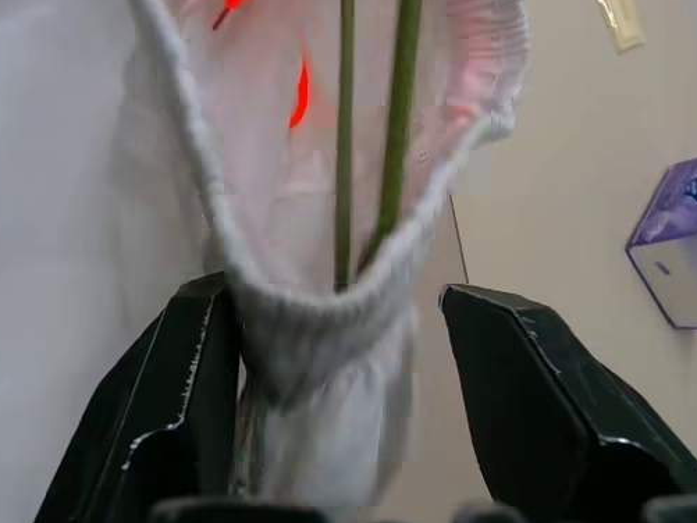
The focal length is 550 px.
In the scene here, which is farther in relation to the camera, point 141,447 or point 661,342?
point 661,342

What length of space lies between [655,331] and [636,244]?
0.243 feet

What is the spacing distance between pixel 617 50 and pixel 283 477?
19.82 inches

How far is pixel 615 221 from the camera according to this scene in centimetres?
44.0

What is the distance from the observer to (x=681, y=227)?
0.413 metres

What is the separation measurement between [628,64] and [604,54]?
3.5 centimetres

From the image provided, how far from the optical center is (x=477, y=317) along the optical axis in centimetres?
8.6

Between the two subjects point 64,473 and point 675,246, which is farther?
point 675,246

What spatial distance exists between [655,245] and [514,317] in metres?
0.403

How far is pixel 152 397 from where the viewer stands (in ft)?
0.204

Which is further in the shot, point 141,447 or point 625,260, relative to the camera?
point 625,260

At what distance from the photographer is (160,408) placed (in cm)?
6.1

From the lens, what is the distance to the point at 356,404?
91 millimetres

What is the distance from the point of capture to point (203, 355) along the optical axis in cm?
6.8

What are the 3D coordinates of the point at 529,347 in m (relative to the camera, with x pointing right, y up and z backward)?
(0.023, -0.011, -0.073)

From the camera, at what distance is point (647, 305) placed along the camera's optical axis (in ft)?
1.473

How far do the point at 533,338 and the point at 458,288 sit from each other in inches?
0.80

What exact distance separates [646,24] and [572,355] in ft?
1.812

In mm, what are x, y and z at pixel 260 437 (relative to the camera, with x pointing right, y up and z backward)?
(-15, -29, -92)

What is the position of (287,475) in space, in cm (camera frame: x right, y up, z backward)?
(-1.0, -3.5, -9.1)

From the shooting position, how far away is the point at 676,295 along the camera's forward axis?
0.441 metres
